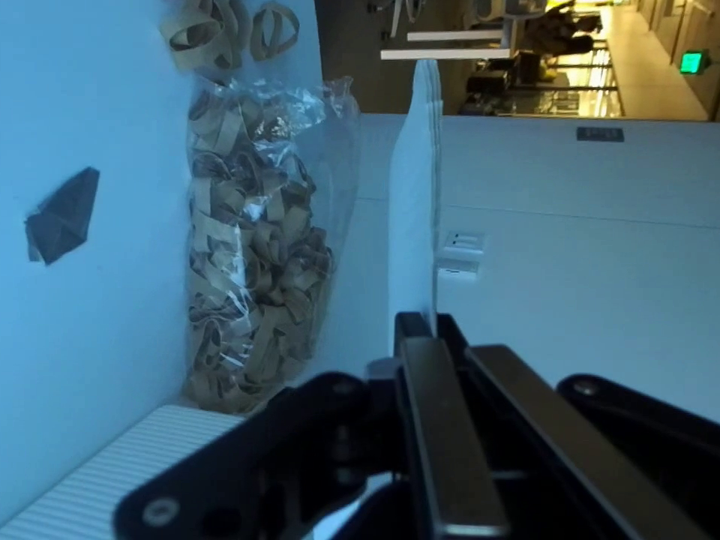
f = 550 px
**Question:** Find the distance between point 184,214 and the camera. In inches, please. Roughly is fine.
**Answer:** 16 inches

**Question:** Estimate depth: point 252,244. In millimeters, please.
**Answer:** 411 millimeters

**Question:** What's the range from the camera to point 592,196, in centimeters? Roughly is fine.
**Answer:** 186 centimeters

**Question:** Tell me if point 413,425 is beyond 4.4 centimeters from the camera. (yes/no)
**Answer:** Yes

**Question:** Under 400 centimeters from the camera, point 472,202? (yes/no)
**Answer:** Yes

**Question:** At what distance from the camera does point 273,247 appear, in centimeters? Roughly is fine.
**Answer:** 43 centimeters

